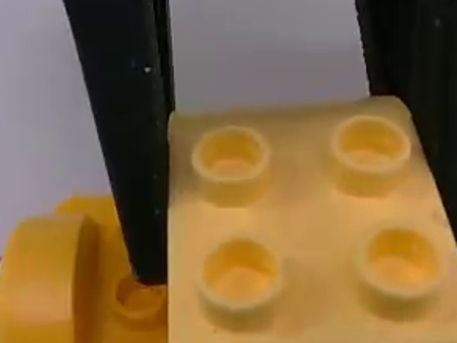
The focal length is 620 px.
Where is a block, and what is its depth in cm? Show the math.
Location: (316, 268)
Edge pixels: (169, 273), (456, 251)
Apparent size = √((456 − 169)² + (273 − 251)²) = 288 px
Real size ≈ 3.3 cm
Distance from the camera = focal length × real size / apparent size = 620 × 3.3 / 288 = 7.1 cm
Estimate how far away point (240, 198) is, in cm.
7.5
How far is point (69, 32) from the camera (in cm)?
17.5
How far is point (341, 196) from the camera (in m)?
0.075
